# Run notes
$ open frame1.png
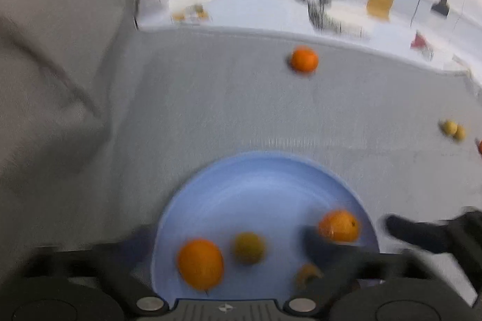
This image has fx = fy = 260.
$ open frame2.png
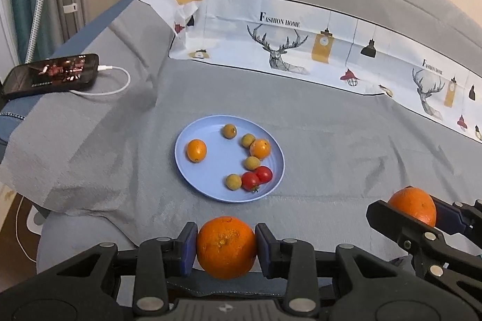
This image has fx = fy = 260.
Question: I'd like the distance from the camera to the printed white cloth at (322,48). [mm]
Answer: 728 mm

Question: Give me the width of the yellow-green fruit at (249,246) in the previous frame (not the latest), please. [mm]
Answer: 28 mm

